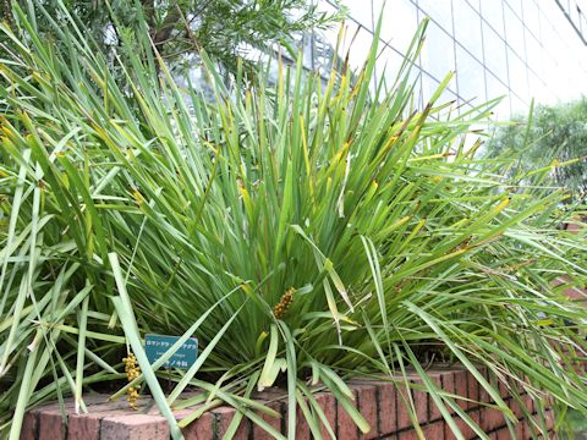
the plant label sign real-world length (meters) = 0.10
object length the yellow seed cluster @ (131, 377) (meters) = 0.10
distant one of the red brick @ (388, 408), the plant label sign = red brick
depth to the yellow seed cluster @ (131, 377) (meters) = 1.93
